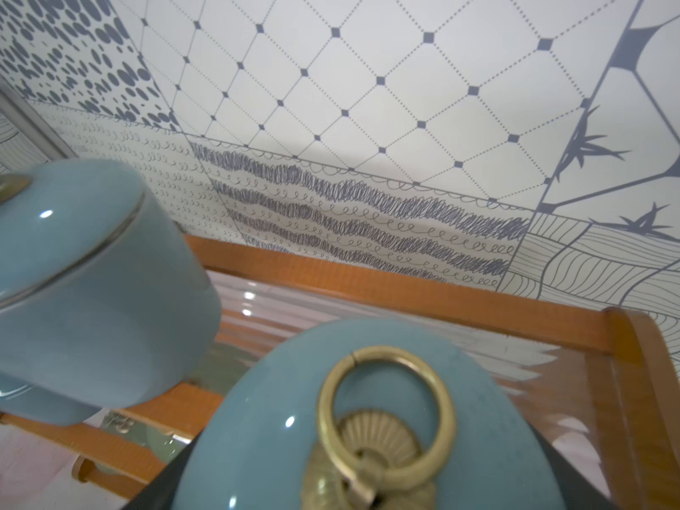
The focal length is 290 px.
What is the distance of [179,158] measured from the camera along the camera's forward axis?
432 millimetres

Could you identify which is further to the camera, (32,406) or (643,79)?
(32,406)

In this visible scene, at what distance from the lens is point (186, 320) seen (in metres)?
0.148

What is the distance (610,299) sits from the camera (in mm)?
254

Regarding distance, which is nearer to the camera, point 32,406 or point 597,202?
point 597,202

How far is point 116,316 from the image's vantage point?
117 mm

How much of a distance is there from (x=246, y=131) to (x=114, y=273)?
0.252m

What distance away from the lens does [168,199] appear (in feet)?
1.822

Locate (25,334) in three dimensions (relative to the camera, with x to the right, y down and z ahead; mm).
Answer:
(-102, 24, 103)

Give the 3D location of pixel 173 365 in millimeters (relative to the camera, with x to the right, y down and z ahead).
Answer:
(-81, 51, 148)

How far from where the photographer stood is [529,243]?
252 mm

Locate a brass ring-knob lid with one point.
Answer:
(267, 419)

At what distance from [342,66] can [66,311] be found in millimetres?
214

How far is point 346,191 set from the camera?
31.6 centimetres

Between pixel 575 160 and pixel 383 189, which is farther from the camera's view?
pixel 383 189

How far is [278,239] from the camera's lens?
18.43 inches

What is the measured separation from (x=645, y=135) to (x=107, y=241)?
28.1cm

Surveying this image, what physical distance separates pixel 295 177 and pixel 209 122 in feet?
0.377
